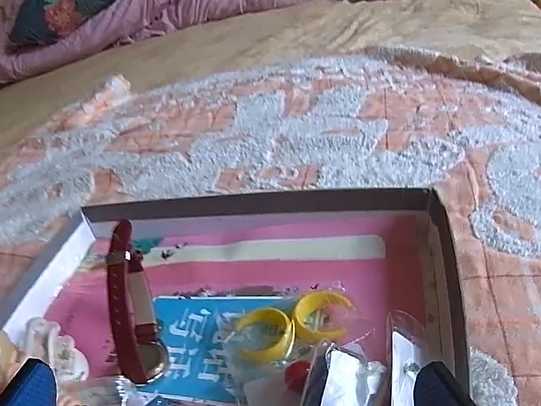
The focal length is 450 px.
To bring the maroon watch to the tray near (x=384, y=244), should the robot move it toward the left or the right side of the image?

Right

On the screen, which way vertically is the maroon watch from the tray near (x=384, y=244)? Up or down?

Down

